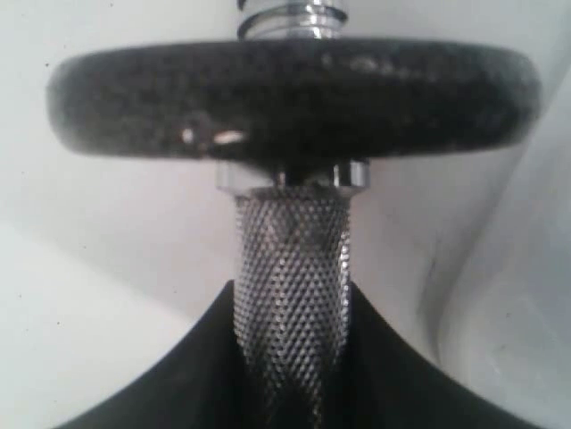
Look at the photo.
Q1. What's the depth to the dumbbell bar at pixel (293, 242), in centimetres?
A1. Looks like 8.3 centimetres.

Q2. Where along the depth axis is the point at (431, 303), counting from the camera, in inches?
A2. Around 6.0 inches.

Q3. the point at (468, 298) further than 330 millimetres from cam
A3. Nope

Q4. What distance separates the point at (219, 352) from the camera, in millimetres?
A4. 80 millimetres.

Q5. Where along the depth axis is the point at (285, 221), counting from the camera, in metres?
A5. Roughly 0.083 metres from the viewpoint.

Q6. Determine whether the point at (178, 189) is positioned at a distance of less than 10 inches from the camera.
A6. Yep

